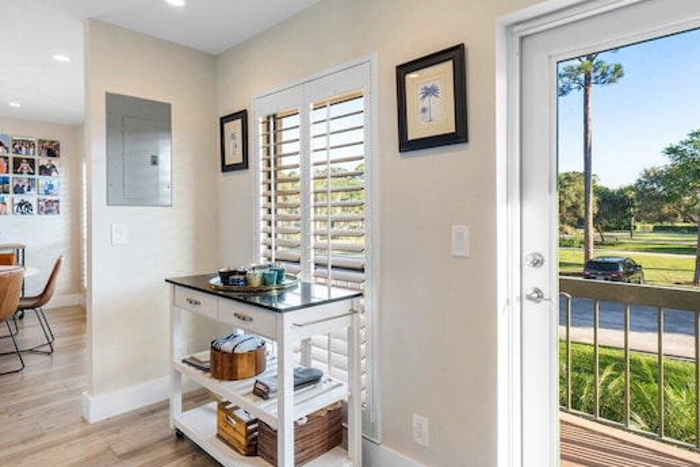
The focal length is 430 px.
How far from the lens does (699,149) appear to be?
52.7 inches

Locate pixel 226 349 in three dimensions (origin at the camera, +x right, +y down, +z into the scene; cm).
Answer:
(-59, 56, 212)

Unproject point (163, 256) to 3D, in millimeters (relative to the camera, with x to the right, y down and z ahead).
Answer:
(-1254, 154, 2956)

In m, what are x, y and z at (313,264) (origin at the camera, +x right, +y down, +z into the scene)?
(-0.20, 0.17, 2.43)

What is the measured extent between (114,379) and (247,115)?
1867 millimetres

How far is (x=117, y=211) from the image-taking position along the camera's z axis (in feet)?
9.00

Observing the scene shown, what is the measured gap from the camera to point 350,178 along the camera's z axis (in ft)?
7.25

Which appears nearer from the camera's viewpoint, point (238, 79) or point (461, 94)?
point (461, 94)

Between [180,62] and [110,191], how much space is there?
1008mm

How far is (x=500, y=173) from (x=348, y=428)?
1323 millimetres

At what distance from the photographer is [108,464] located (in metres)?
2.19

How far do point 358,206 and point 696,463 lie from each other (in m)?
1.61

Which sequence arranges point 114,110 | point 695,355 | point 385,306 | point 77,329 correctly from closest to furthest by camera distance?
point 695,355, point 385,306, point 114,110, point 77,329

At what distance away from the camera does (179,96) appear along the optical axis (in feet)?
9.87

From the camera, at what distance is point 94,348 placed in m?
2.67

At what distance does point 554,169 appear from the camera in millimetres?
1633

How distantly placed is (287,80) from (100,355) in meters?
2.01

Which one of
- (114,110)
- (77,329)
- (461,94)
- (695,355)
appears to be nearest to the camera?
(695,355)

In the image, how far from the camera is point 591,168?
62.1 inches

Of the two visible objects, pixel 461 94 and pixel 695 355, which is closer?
pixel 695 355

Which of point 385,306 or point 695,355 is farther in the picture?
point 385,306

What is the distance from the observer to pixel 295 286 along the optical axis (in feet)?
7.21

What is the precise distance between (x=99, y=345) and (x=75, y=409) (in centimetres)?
52
